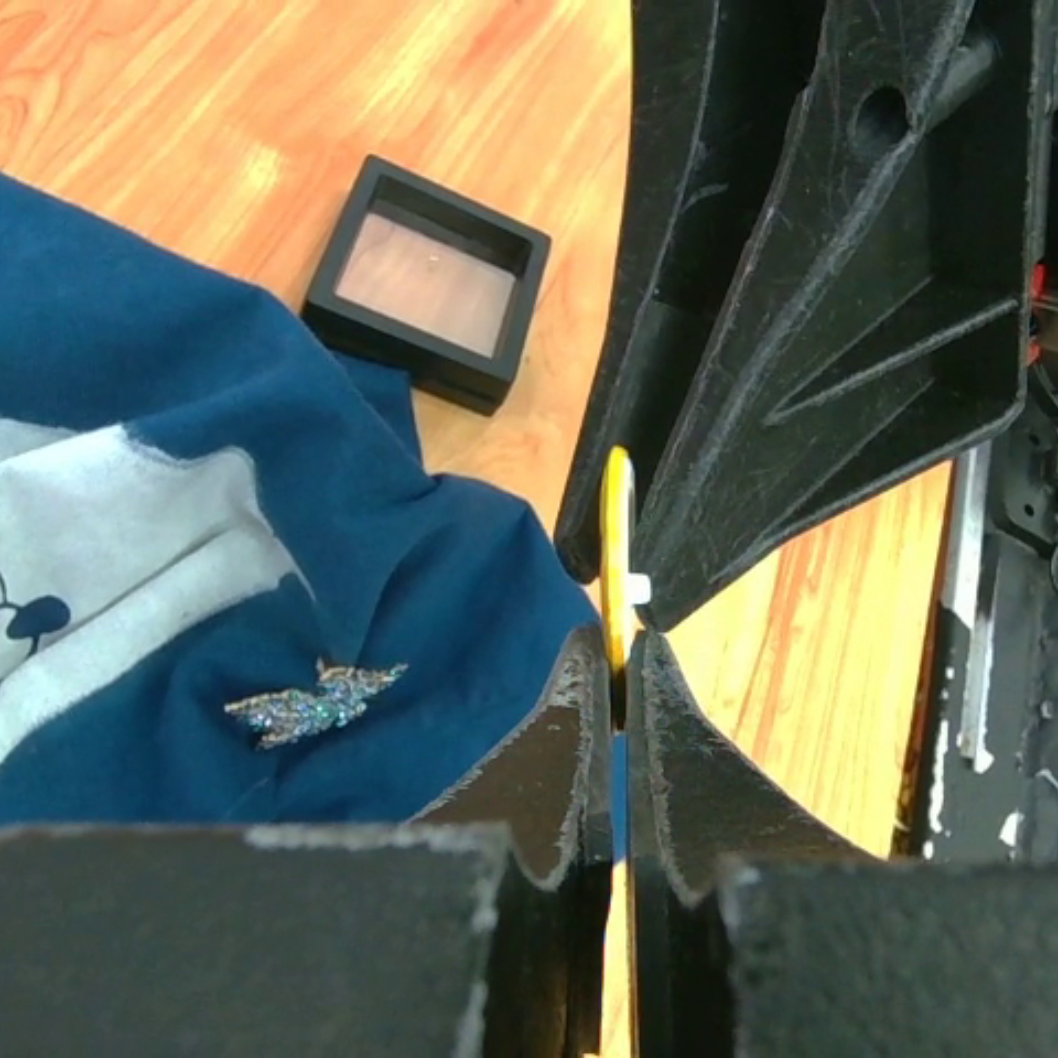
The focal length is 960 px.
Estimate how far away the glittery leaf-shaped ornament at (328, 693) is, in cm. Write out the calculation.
Physical size ≈ 3.4 cm
Edge pixels: (251, 731), (384, 667)
Size in pixels = √((384 - 251)² + (731 - 667)²) = 148 px
Depth = focal length · physical size / size in pixels = 960 · 3.4 / 148 = 22.1 cm
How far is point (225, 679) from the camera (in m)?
0.221
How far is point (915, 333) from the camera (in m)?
0.154
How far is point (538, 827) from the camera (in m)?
0.076
